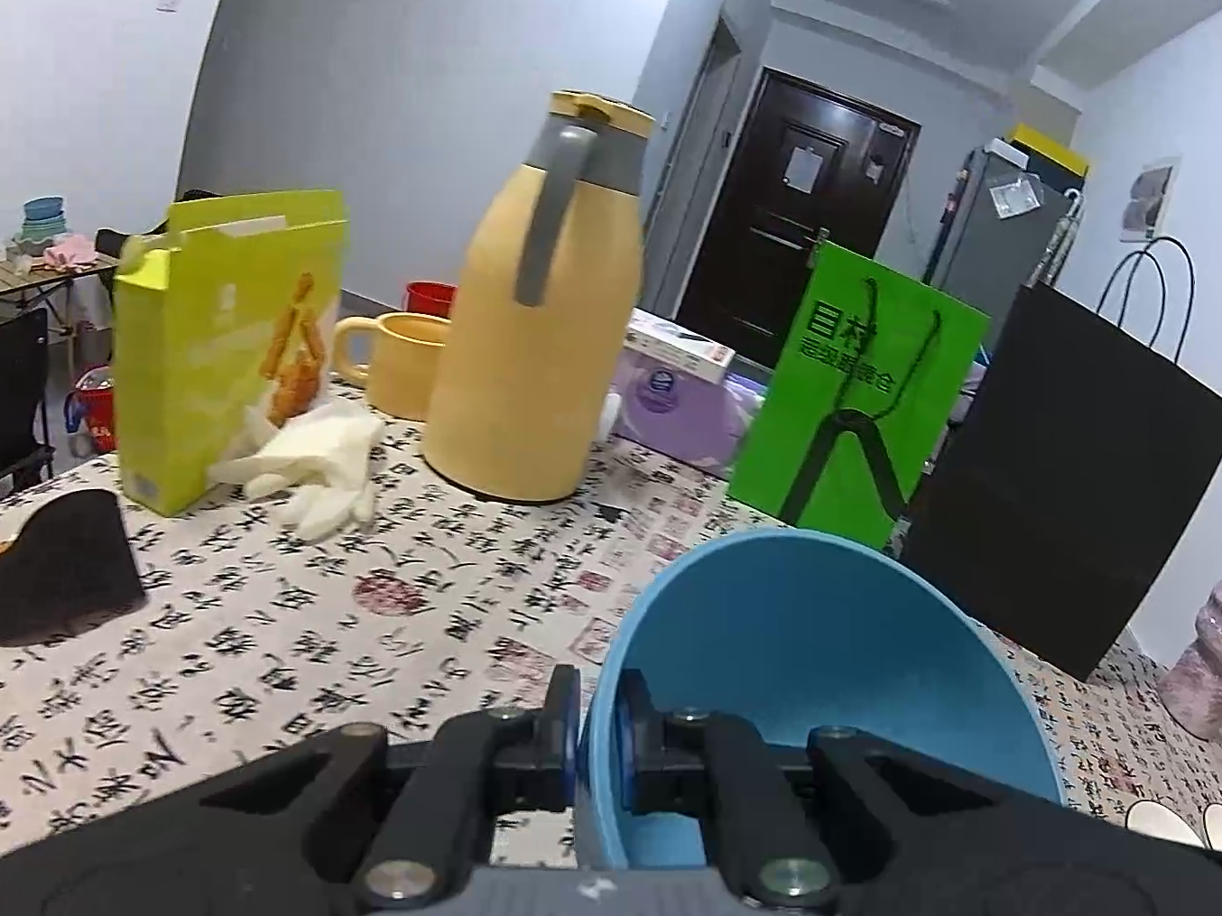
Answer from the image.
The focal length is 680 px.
1. Find the true width of the yellow jug at (534, 314). Measure in centimeters.
approx. 13.8 cm
2. Looking at this photo, what's the depth of the blue bowl at (819, 666)? Measure in centimeters.
approx. 20.4 cm
3. I'd like to know the distance between the blue bowl at (819, 666) and the yellow jug at (534, 314). Measure in centimeters.
approx. 35.3 cm
